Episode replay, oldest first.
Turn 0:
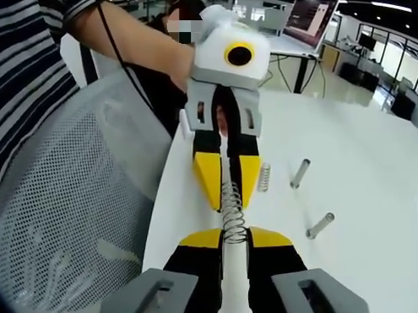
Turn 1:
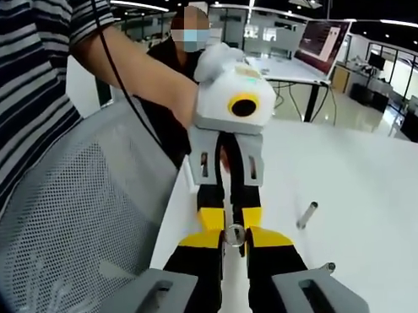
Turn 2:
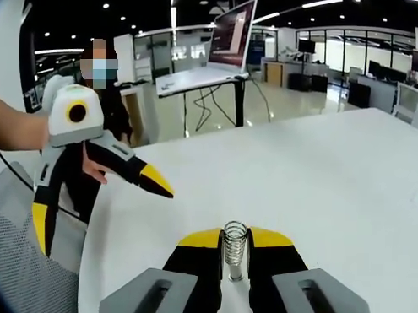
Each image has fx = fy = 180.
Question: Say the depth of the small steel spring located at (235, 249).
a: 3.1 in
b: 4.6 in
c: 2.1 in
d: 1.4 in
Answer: b

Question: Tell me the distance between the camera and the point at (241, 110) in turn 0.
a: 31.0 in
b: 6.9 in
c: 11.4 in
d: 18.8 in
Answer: b

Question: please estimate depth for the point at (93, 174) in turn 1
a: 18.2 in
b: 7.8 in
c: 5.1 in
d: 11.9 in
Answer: b

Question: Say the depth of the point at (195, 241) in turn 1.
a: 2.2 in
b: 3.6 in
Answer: b

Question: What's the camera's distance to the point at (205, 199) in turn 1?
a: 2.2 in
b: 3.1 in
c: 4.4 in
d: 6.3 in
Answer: d

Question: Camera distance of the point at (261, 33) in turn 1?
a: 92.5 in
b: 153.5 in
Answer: b

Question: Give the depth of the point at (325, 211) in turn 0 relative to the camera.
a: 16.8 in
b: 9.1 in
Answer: b

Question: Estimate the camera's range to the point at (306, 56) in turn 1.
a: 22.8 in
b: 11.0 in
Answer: a

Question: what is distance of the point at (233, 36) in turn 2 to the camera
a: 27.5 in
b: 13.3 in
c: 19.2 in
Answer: c

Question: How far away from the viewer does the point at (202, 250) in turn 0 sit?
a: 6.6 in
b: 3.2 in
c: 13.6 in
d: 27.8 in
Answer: b

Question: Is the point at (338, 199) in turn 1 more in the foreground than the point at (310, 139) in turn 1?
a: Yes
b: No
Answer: a

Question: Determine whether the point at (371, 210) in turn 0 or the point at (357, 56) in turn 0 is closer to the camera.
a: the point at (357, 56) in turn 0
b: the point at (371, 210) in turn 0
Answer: b

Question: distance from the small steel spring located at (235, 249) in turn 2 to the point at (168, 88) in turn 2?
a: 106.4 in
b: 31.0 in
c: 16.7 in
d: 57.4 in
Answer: c

